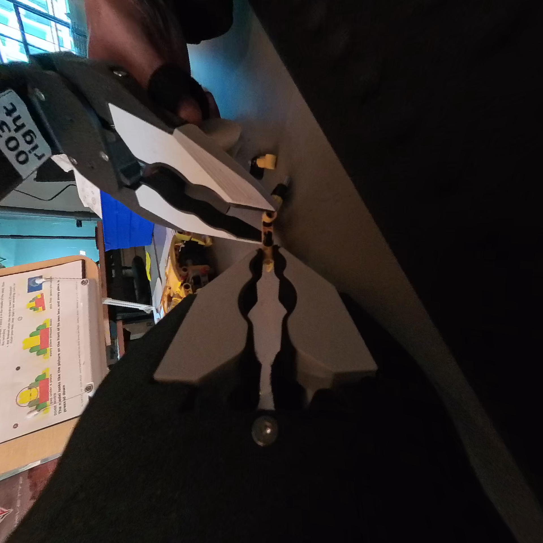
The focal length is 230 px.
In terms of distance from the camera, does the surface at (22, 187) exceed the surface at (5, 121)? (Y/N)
Y.
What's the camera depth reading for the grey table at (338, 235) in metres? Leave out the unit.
0.118
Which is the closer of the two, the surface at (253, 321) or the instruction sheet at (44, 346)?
surface at (253, 321)
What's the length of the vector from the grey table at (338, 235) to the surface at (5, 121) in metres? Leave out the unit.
0.194
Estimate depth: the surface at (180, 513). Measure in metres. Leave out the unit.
0.039
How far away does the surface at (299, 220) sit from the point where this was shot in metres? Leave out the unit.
0.140
